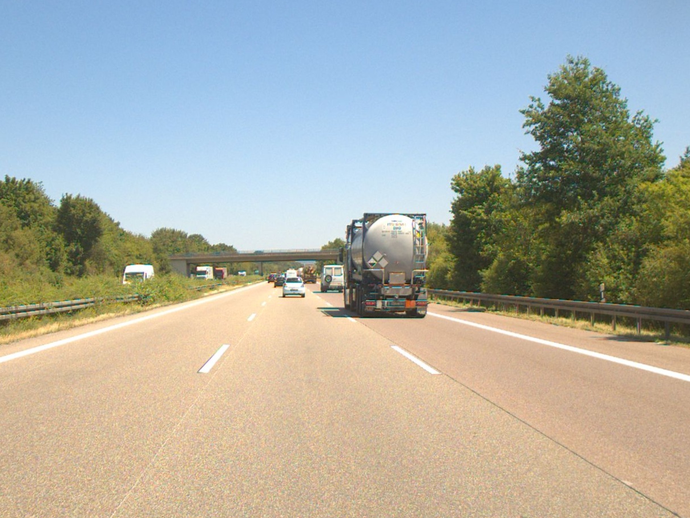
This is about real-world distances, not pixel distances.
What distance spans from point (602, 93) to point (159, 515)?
1601 inches

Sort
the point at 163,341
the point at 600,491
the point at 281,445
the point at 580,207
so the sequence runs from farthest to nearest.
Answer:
the point at 580,207 > the point at 163,341 > the point at 281,445 > the point at 600,491

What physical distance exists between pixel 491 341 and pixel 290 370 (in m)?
8.50

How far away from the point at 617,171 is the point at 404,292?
12432 mm

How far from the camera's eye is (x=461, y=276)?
6425 cm

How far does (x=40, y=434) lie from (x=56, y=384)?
13.8 feet

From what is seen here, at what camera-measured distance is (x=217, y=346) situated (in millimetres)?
19761

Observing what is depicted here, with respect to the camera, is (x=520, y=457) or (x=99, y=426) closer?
(x=520, y=457)

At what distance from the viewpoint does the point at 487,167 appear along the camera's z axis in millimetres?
65268

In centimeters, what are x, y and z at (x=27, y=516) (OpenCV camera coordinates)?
(-202, 156, 576)

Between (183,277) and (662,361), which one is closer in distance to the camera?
(662,361)

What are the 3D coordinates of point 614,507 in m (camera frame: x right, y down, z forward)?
(1.81, 1.59, 6.27)

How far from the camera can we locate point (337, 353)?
18.5 meters

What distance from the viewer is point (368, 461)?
7.74 m

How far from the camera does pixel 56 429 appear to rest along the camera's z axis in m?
9.05

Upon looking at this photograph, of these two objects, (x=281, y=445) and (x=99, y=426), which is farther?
(x=99, y=426)

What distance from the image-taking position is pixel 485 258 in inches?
2553

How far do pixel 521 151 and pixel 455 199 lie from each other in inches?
872

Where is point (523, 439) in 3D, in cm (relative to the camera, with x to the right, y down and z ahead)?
(169, 163, 882)

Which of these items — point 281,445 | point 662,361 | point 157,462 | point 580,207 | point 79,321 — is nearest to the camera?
point 157,462

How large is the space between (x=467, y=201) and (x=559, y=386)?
5157 cm

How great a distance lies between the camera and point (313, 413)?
10401mm

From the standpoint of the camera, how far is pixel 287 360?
16.9m
